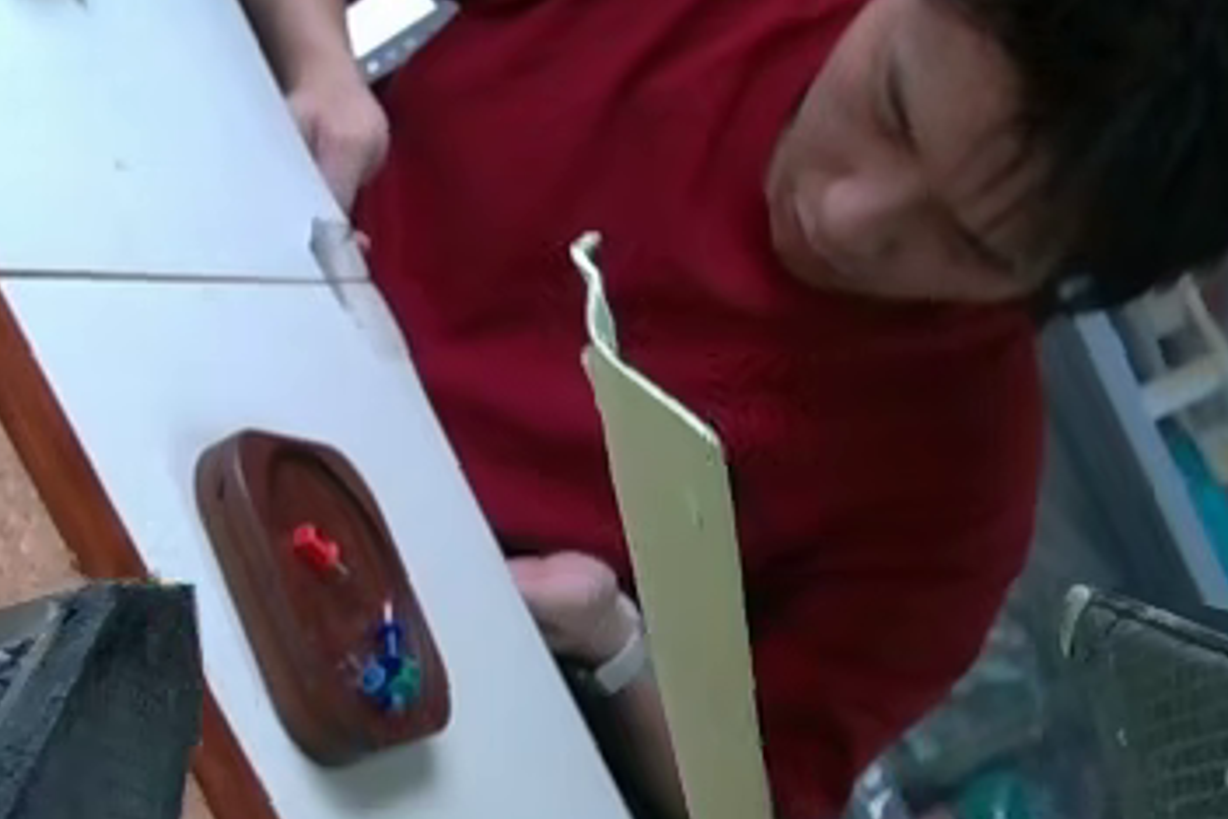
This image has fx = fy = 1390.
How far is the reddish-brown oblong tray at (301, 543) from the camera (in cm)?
38.1
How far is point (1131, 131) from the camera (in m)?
0.55
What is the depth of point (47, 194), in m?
0.37
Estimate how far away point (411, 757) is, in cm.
42.2
